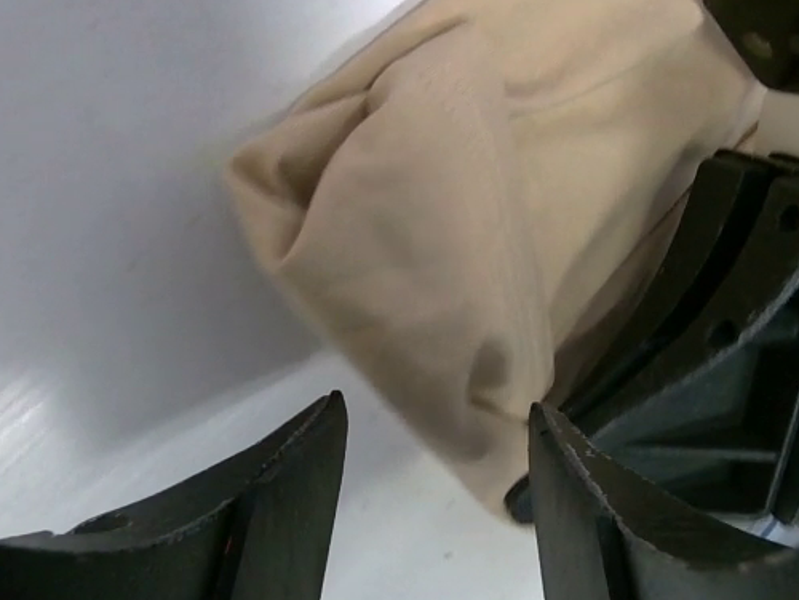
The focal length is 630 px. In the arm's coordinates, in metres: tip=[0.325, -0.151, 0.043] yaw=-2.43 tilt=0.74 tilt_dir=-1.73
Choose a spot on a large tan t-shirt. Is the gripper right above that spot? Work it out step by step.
Large tan t-shirt: at (457, 204)
Spot straight below the gripper: (402, 386)
Error right in the image ~ 0.017 m
Error up in the image ~ 0.045 m
Image right, in the arm's axes = (cos(yaw), sin(yaw)) = (cos(-2.43), sin(-2.43)) = (-0.757, -0.653)
Image up, in the arm's axes = (-sin(yaw), cos(yaw)) = (0.653, -0.757)
Move = error right * image right + error up * image up = 0.017 * (-0.757, -0.653) + 0.045 * (0.653, -0.757) = (0.017, -0.045) m
Goal = tip + move = (0.325, -0.151) + (0.017, -0.045) = (0.342, -0.196) m
Length of the move = sqrt(0.017**2 + (-0.045)**2) = 0.048 m
Lined up (within 0.02 m)? 0.048 >= 0.02, so no
